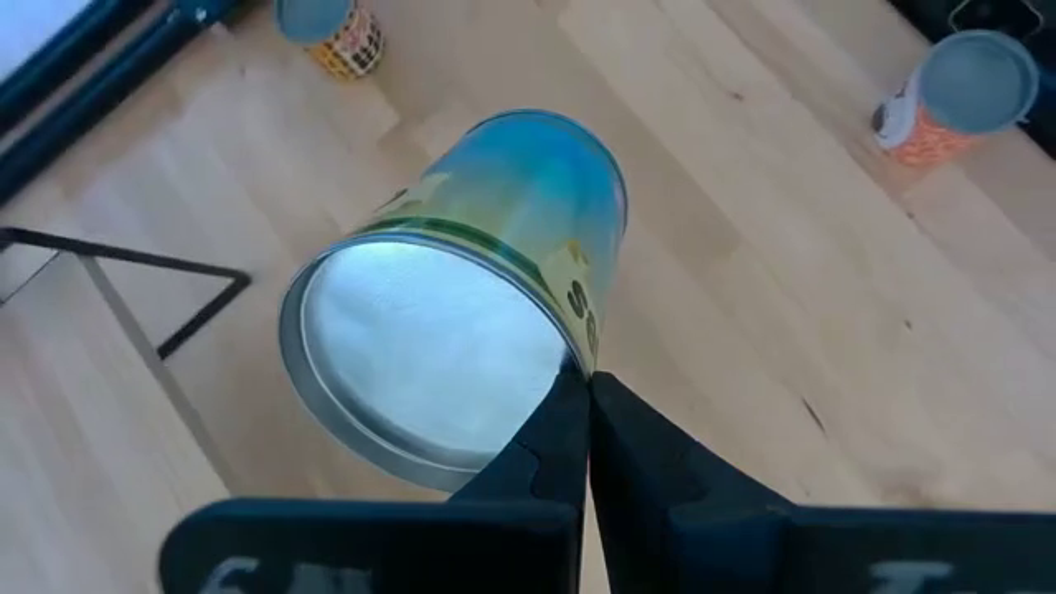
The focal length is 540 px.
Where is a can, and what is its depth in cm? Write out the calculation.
Pixel: (966, 96)
Endpoints: (930, 54), (977, 141)
Apparent span = sqrt((977 - 930)^2 + (141 - 54)^2) = 99 px
Physical span ≈ 6.0 cm
Distance = focal length * physical span / apparent span = 540 * 6.0 / 99 = 32.7 cm
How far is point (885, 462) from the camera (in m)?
0.36
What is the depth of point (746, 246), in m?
0.38
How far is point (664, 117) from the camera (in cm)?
39.9
